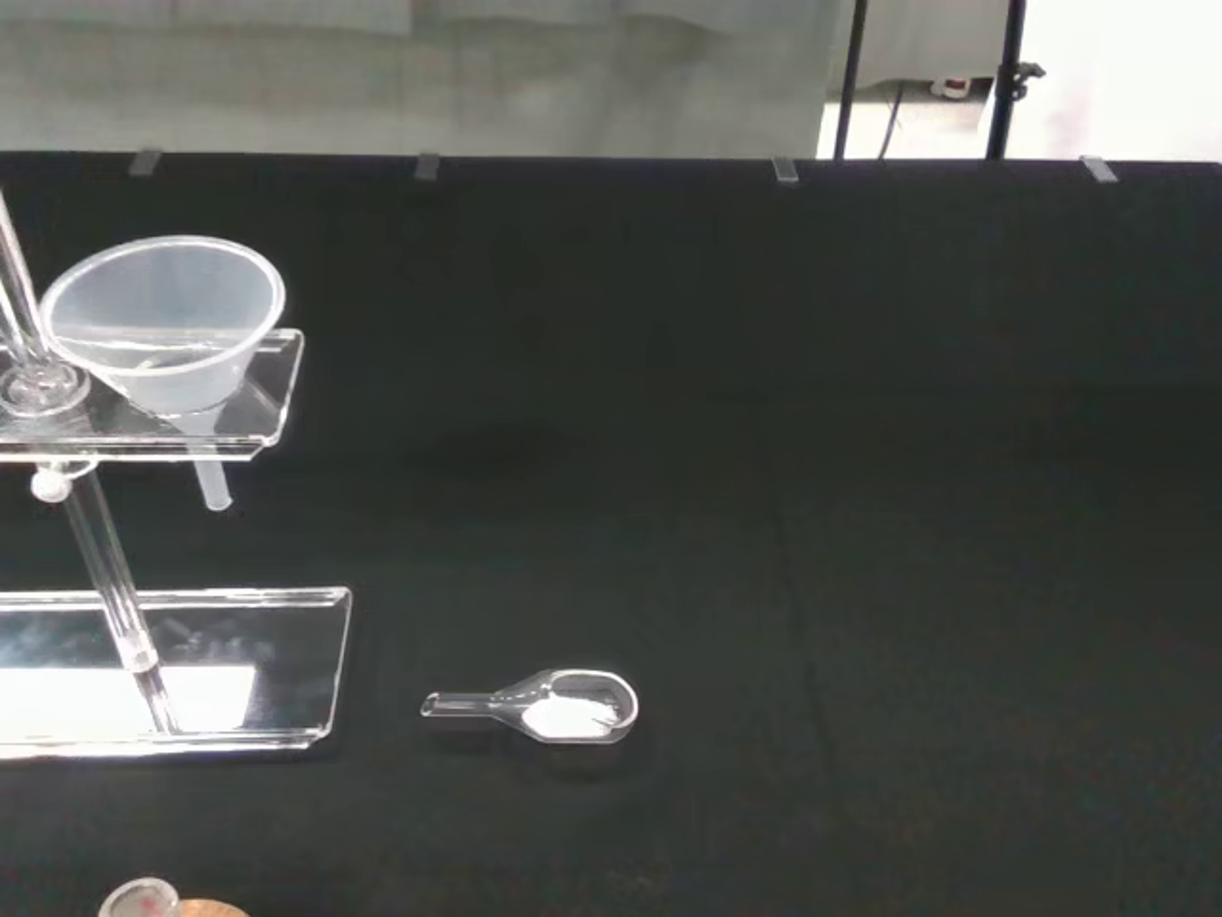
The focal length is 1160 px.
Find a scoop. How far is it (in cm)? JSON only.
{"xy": [562, 705], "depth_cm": 58.5}
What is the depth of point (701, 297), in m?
0.874
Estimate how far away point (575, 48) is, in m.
1.176
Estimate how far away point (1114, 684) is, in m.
0.618
